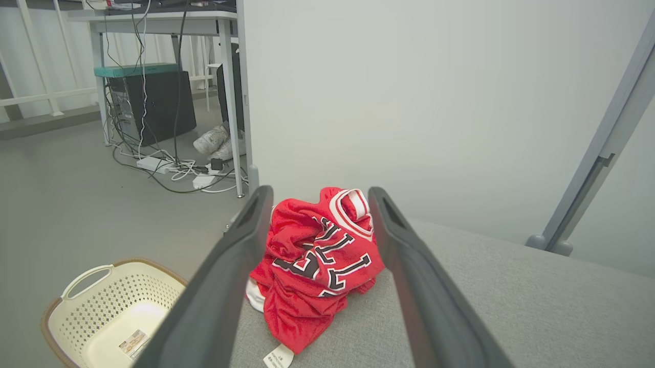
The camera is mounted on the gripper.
The image puts the spot at (234,249) at a depth of 7.6cm.
The distance from the camera to the desk @ (153,16) comes out to 100.4cm.
In the real scene, the pale partition wall @ (409,102) and the desk @ (153,16) are separated by 110.0cm, point to point.
The distance between the lens and the spot at (452,101) is 65.6cm.
From the viewpoint of this photo, the pale partition wall @ (409,102) is 69.9cm away.
